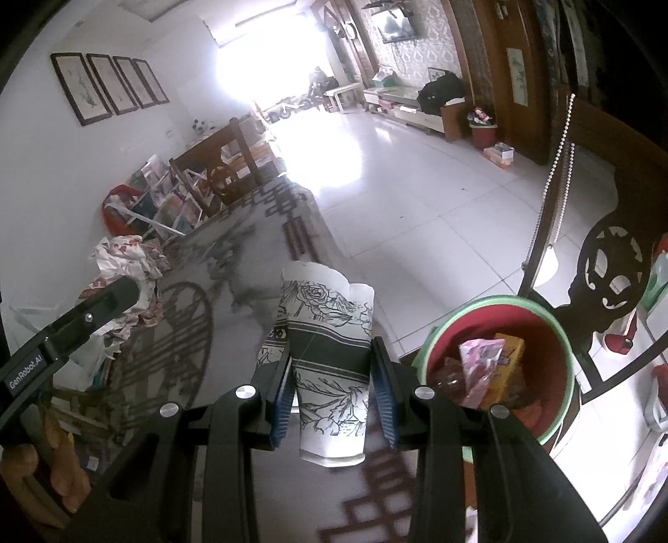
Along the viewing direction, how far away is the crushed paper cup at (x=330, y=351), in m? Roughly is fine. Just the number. 0.10
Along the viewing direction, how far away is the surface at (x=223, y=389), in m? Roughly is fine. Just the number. 0.33
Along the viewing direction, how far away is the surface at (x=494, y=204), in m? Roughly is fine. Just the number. 1.37
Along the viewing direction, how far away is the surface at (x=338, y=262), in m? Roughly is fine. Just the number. 0.42
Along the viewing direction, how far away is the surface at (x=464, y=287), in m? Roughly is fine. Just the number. 1.13
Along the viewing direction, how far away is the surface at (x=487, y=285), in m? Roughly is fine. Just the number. 1.08
